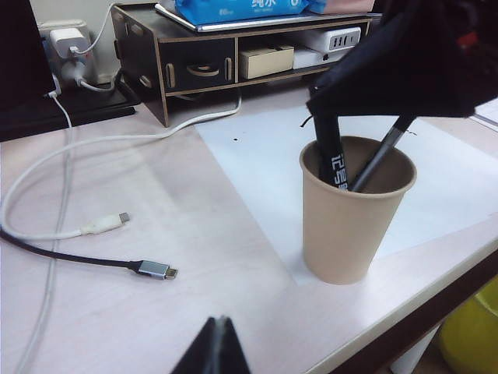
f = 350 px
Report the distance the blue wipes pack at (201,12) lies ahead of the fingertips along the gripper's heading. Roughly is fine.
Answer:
0.41 metres
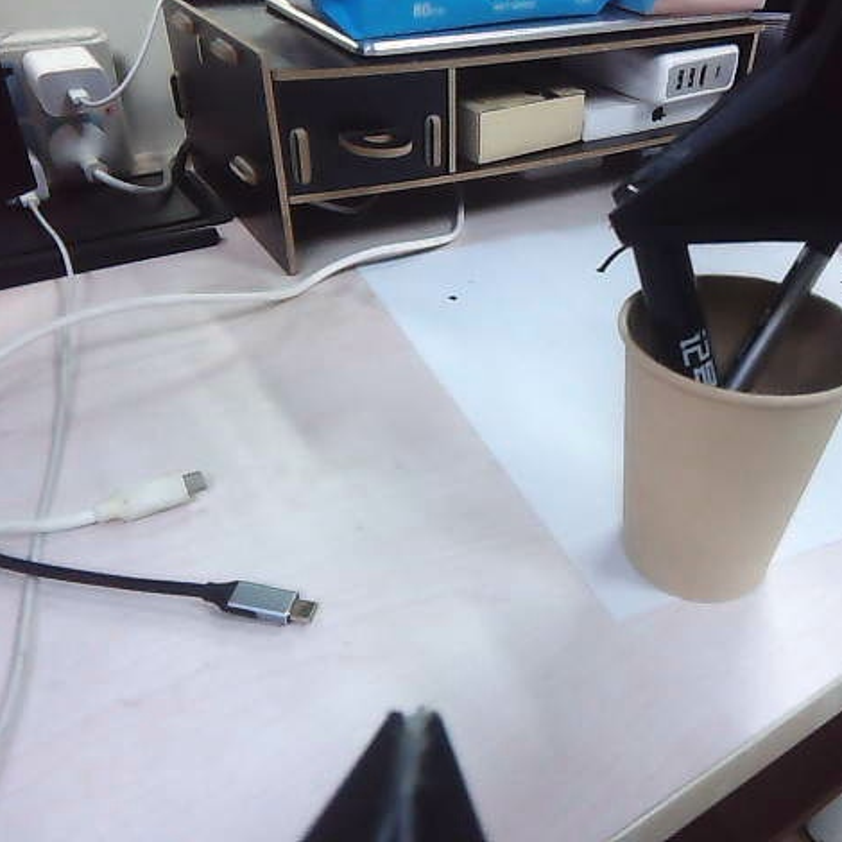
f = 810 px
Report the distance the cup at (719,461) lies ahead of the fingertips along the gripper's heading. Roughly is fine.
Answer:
0.13 metres
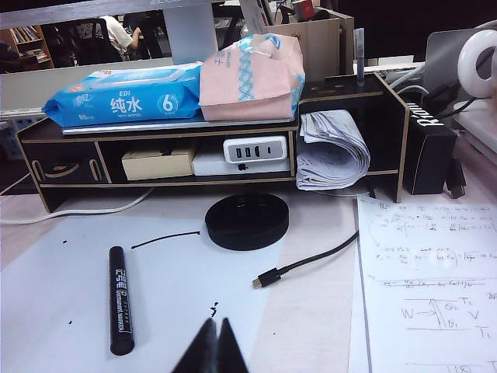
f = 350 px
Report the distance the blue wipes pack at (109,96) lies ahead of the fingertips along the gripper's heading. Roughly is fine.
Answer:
0.35 metres
